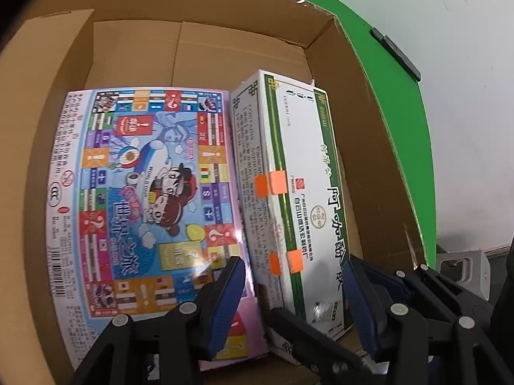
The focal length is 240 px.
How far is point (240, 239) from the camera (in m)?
0.135
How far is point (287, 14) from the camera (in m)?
0.221
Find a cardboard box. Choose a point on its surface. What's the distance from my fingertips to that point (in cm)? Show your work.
Where the fingertips would meet: at (292, 260), depth ≈ 13.1 cm
Cardboard box: at (284, 143), depth ≈ 13.2 cm
Forward = object depth - fingertip depth = 13.2 - 13.1 = 0.1 cm
Right of the fingertips ≈ -0.4 cm
Down from the fingertips ≈ -6.6 cm
Straight-line distance = √(forward² + right² + down²) = √(0.1² + (-0.4)² + (-6.6)²) = 6.6 cm
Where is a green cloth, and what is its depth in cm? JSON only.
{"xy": [399, 96], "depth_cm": 44.8}
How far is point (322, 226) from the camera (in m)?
0.140
